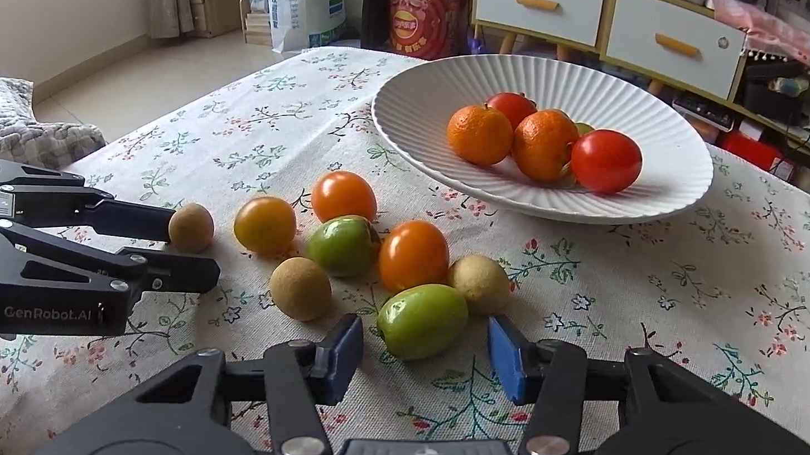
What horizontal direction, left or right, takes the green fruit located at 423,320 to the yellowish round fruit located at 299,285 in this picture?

left

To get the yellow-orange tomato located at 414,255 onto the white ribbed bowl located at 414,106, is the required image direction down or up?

up

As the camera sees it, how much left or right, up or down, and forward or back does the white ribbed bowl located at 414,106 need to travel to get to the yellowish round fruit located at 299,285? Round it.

left by 0.04 m, down by 0.10 m, back by 0.10 m

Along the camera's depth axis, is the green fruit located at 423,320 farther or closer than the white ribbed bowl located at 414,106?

closer

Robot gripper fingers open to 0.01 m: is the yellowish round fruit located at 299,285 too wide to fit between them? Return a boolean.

true

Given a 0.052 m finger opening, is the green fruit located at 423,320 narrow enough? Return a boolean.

true

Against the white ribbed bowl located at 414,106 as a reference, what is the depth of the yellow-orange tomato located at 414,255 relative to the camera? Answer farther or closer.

closer

